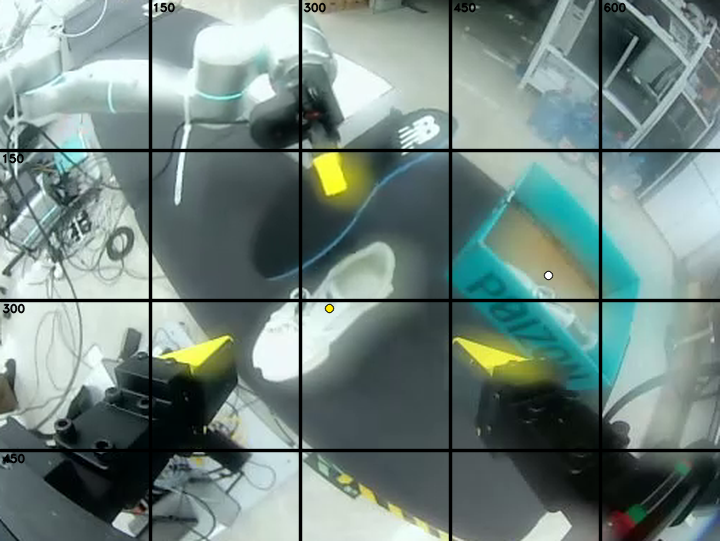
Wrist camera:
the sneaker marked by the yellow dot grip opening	9.5 cm
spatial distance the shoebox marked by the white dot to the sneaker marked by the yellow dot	52.7 cm
